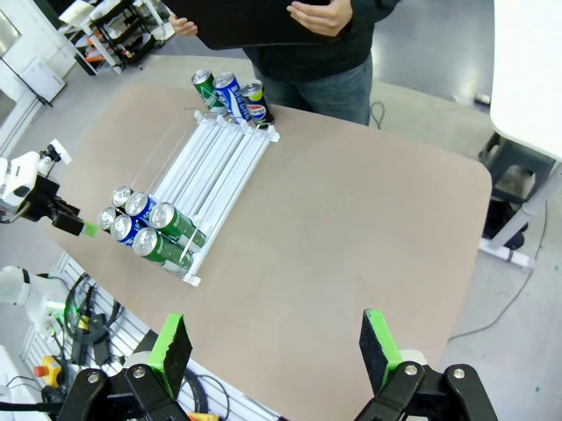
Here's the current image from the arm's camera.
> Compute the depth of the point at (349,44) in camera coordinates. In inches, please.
The point at (349,44) sits about 24.6 inches away.
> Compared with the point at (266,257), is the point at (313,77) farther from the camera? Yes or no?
yes
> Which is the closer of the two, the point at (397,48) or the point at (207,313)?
Looks like the point at (207,313).
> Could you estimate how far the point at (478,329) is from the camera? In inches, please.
Close to 48.1 inches.
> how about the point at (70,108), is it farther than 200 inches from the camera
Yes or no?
no
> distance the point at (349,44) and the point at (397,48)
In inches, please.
Straight line: 68.1 inches.
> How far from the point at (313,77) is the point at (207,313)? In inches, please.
Straight line: 23.4 inches.
